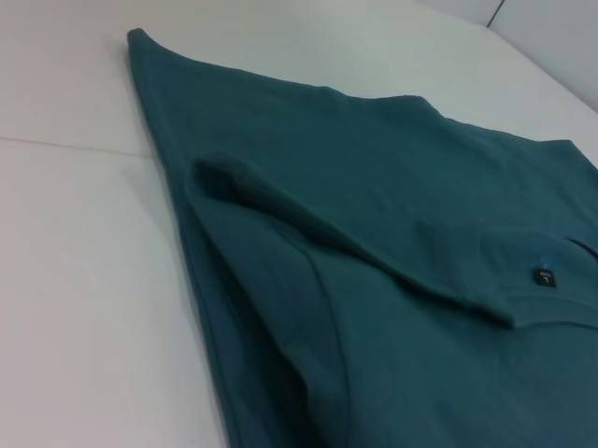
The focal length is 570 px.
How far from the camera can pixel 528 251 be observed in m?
0.438

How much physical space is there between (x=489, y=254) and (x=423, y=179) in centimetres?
8.7

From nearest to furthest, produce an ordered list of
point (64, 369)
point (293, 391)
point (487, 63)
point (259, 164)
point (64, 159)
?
point (64, 369) → point (293, 391) → point (64, 159) → point (259, 164) → point (487, 63)

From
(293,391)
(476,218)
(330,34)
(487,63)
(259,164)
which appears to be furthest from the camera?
(487,63)

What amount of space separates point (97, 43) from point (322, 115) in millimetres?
183

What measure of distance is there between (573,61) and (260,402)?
98.6 centimetres

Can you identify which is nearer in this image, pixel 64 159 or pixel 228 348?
pixel 228 348

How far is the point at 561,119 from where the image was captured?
814 millimetres

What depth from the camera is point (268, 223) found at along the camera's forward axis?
0.986 feet

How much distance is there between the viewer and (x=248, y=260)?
0.279 m

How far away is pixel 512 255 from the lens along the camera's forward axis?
423 millimetres

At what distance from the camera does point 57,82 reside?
0.360 m

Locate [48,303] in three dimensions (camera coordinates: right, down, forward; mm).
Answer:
(-100, 31, 234)

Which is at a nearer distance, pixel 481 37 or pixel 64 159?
pixel 64 159

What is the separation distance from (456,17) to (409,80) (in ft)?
1.655

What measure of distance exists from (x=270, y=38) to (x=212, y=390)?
43.6 centimetres

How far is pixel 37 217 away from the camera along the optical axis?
10.55 inches

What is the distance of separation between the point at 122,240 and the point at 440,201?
0.856 ft

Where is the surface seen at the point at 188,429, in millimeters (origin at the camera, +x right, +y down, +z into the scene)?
(-39, 76, 216)

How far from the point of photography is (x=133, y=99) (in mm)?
381

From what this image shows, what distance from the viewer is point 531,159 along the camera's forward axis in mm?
600

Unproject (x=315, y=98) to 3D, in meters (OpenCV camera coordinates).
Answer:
(0.020, -0.113, 0.498)
